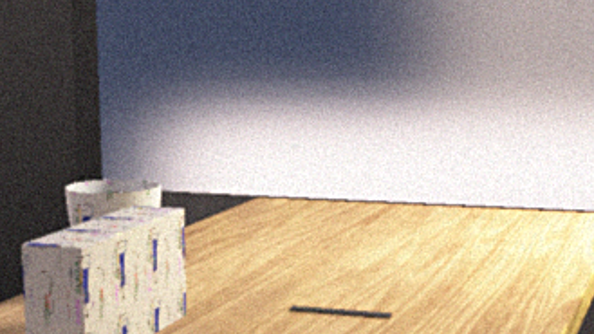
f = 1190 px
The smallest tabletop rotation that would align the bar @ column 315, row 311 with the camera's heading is 71 deg.
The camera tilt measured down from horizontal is 7 deg.
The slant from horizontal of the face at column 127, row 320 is 90 deg.
